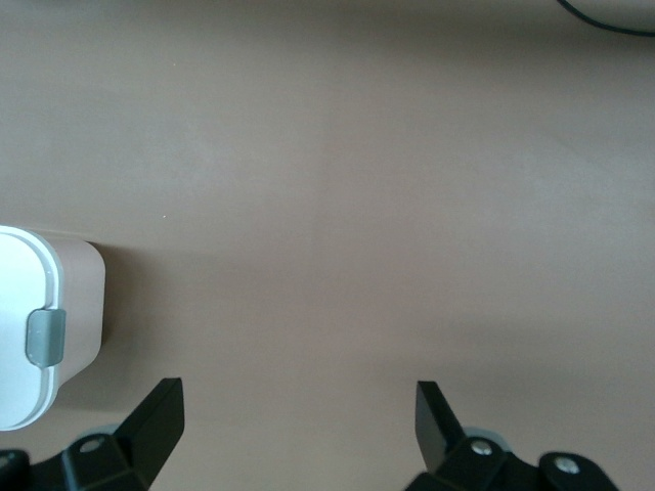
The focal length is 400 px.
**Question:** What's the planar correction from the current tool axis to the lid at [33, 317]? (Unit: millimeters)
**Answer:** 314 millimeters left, 49 millimeters down

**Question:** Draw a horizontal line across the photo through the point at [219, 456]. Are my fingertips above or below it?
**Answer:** above

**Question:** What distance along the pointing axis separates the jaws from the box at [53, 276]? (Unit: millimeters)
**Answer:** 285 millimeters

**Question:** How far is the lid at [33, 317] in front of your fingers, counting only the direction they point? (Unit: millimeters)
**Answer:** 268 millimeters

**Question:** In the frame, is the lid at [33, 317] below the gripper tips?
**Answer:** no

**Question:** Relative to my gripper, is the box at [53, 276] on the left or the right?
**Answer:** left

